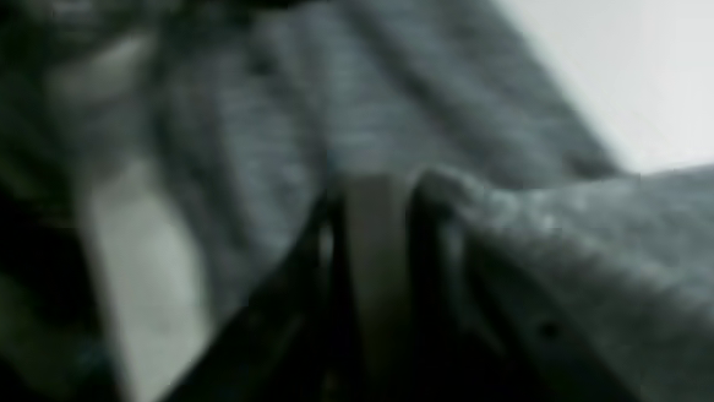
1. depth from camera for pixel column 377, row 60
287 millimetres.
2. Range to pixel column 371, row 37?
296 millimetres.
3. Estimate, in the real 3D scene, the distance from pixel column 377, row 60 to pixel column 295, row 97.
38 millimetres.
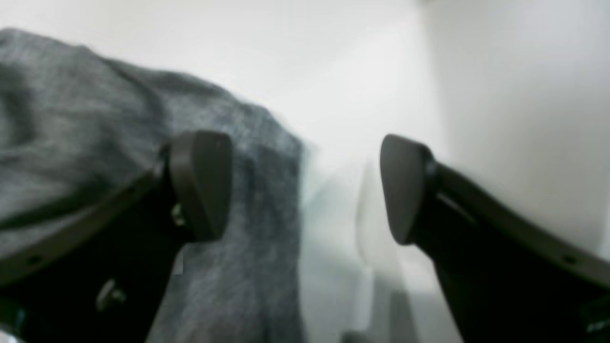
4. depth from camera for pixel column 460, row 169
132 millimetres.
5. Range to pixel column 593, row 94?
135 millimetres.
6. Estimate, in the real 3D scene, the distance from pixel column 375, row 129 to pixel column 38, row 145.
154 millimetres.
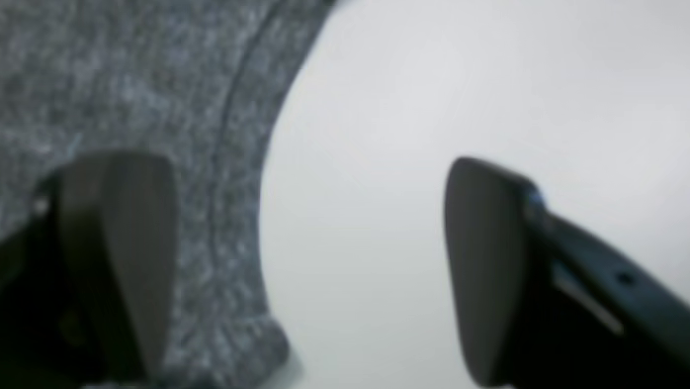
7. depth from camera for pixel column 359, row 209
198 millimetres.
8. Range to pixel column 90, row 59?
183 millimetres.
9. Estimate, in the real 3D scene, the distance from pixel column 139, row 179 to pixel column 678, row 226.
235 millimetres.
